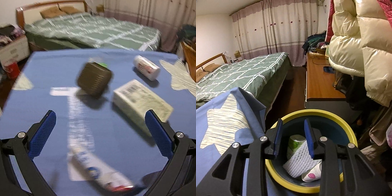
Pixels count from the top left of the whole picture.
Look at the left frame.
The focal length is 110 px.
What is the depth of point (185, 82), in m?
0.309
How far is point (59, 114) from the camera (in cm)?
20.3
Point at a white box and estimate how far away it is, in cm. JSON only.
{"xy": [141, 101], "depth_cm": 20.2}
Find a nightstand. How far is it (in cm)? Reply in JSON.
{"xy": [11, 51], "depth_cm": 127.8}
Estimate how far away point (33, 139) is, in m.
0.061
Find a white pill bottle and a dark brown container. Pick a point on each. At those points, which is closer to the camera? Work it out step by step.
White pill bottle: at (147, 69), depth ≈ 29.7 cm
Dark brown container: at (95, 80), depth ≈ 22.4 cm
Depths: 22.4 < 29.7
Closer: dark brown container
